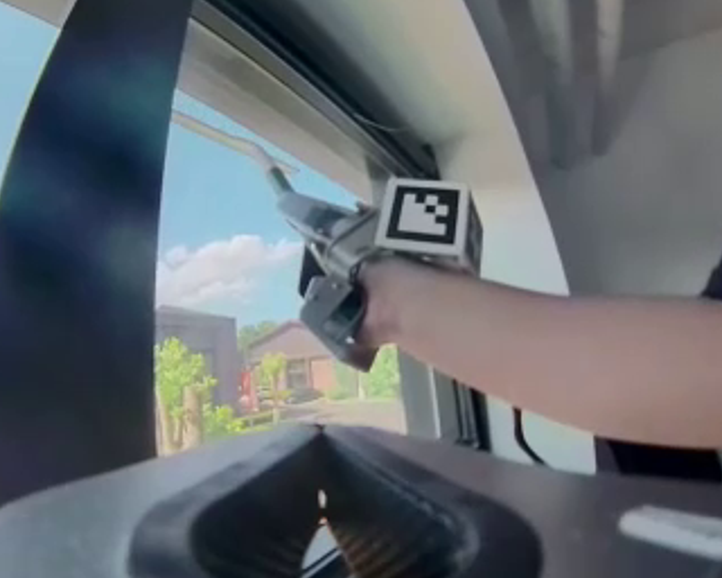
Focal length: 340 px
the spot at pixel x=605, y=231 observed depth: 132 cm
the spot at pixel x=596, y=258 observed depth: 133 cm
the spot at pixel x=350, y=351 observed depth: 28 cm
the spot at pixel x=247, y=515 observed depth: 7 cm
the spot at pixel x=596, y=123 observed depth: 121 cm
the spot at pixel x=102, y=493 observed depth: 6 cm
